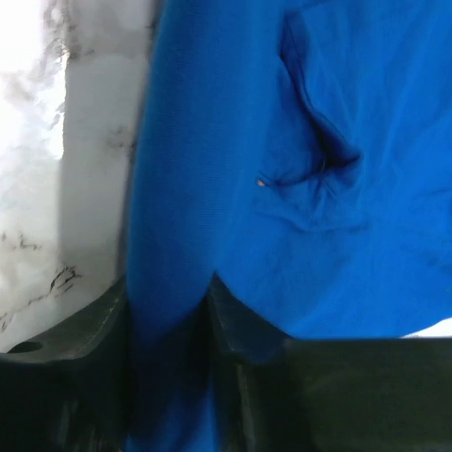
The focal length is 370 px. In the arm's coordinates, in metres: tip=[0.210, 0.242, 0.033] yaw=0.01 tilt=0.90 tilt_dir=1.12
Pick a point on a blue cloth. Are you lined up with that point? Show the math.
Blue cloth: pixel (345, 104)
Going straight down, the gripper lands at: (170, 276)
Error right in the image ≈ 0.104 m
Error up in the image ≈ 0.079 m
Image right, in the arm's axes = (cos(yaw), sin(yaw)) = (cos(0.01), sin(0.01)) = (1.000, 0.010)
Image up, in the arm's axes = (-sin(yaw), cos(yaw)) = (-0.010, 1.000)
Move = error right * image right + error up * image up = 0.104 * (1.000, 0.010) + 0.079 * (-0.010, 1.000) = (0.103, 0.080) m
New position = tip + move = (0.210, 0.242) + (0.103, 0.080) = (0.313, 0.322) m
Distance to move = sqrt(0.103^2 + 0.080^2) = 0.130 m
Lined up (within 0.02 m)? 0.130 >= 0.02, so no
